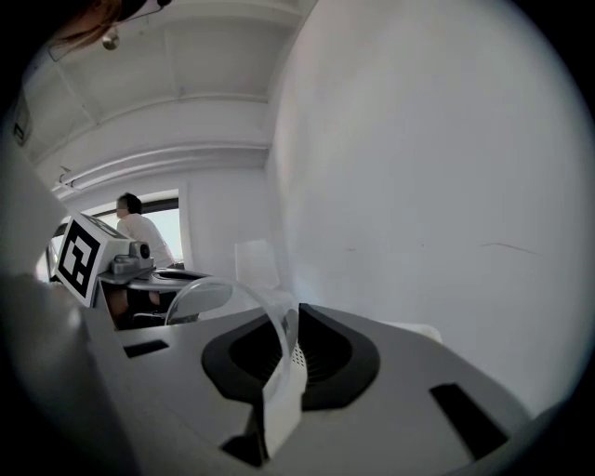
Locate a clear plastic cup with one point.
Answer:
[244,296]

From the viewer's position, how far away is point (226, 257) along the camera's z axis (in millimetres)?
1507

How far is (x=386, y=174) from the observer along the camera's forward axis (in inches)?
13.16

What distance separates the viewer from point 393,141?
0.945 feet

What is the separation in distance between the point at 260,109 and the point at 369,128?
2113mm

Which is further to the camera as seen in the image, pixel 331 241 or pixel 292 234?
pixel 292 234

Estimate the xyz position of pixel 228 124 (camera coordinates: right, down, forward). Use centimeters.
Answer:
(-90.7, -147.6, 142.9)

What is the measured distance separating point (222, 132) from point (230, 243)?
4.615 feet

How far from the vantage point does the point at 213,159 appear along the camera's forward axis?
1.30m

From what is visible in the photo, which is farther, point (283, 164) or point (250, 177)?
point (250, 177)

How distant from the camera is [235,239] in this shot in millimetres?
1559

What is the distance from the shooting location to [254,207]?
1657 millimetres

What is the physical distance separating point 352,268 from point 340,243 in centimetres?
11.3

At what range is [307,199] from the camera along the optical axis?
0.77 metres

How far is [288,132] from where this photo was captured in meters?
0.86

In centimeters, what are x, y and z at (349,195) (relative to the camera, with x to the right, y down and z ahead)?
(18.6, -15.0, 48.2)

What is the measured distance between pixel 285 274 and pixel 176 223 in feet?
5.32

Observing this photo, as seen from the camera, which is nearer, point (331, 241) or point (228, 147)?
point (331, 241)
